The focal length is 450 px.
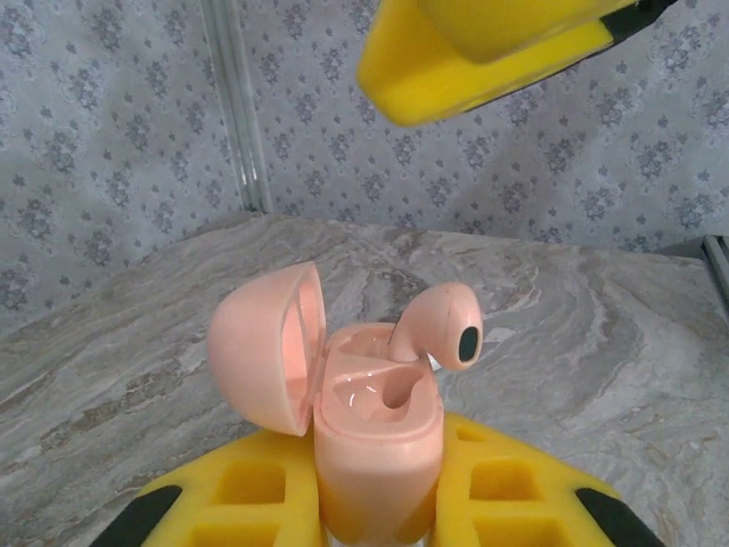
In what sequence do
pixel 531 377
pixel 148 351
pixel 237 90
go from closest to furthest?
pixel 531 377 → pixel 148 351 → pixel 237 90

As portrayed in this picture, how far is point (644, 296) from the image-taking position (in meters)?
0.470

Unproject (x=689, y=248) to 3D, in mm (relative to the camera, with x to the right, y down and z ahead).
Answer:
(438, -35, 606)

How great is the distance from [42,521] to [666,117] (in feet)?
2.402

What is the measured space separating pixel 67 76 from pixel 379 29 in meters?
0.612

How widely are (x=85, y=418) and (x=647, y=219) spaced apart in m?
0.694

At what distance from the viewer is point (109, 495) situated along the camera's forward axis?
302 millimetres

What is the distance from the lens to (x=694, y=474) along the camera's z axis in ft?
0.942

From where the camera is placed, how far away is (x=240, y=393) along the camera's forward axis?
67mm

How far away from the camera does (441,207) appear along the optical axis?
0.731 metres

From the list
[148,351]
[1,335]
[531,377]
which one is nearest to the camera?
[531,377]

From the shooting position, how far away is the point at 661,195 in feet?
1.940

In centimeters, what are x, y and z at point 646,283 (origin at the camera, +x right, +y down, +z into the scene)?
(30.9, 1.0, 49.5)

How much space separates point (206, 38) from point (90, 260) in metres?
0.403

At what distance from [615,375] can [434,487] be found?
365 millimetres

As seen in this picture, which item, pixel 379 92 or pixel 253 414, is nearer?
pixel 253 414

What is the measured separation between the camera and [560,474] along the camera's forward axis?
0.221 ft

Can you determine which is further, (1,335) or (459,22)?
(1,335)

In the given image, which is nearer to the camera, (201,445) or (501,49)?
(501,49)

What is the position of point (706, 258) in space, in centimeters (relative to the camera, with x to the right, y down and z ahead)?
(42.3, -2.0, 55.4)

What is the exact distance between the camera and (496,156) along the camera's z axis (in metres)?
0.658

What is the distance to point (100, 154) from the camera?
1.929ft

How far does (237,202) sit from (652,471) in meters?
0.753
